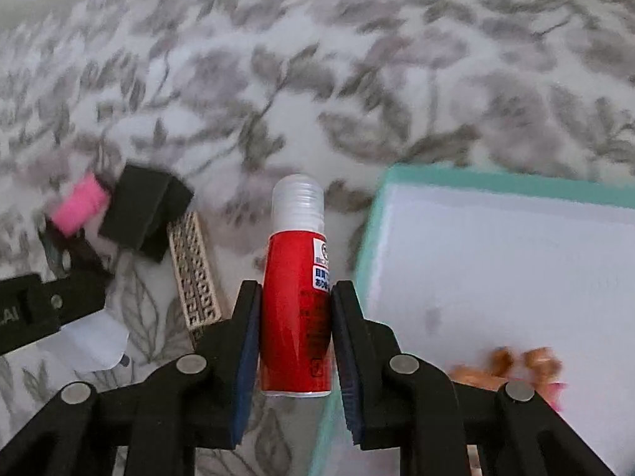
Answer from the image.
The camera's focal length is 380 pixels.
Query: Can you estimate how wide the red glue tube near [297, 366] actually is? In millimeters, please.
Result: Around 21 millimeters
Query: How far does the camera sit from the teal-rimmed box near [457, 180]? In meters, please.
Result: Around 0.170 meters
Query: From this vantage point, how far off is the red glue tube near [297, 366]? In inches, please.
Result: Around 4.1 inches
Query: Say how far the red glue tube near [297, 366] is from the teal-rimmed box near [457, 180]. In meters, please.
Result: Around 0.115 meters
